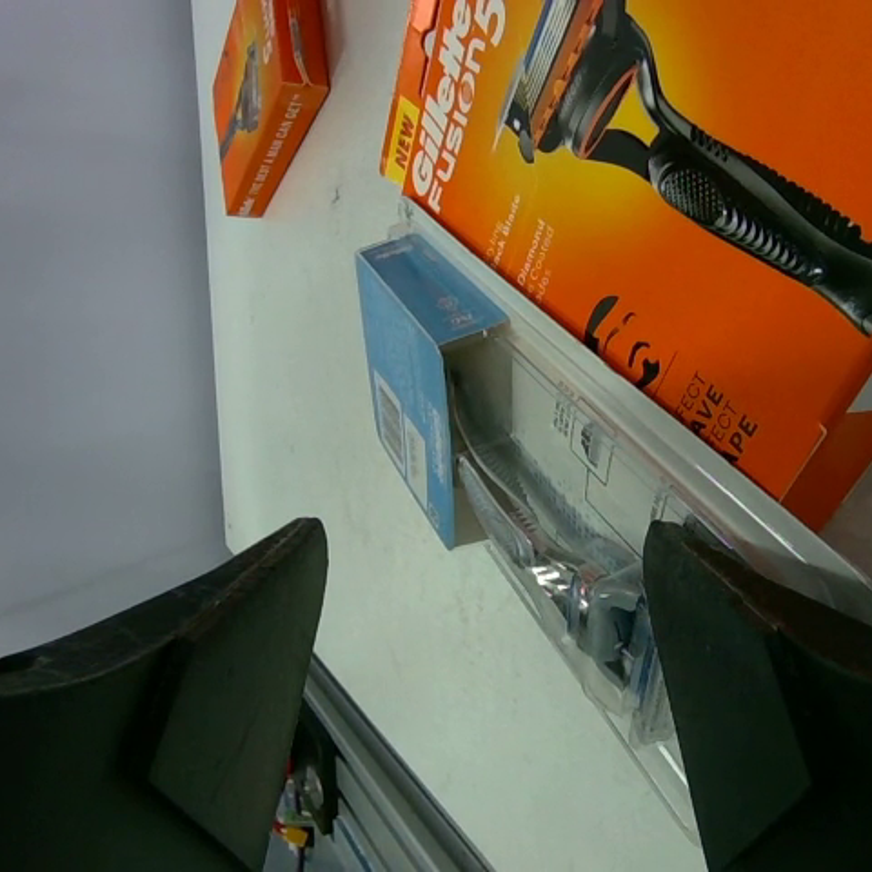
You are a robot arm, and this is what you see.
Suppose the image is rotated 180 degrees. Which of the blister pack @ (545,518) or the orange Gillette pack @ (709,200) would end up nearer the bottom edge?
the orange Gillette pack
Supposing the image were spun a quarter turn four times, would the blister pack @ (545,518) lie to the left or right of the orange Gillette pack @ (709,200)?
left
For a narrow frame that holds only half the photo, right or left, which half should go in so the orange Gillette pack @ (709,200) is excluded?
left
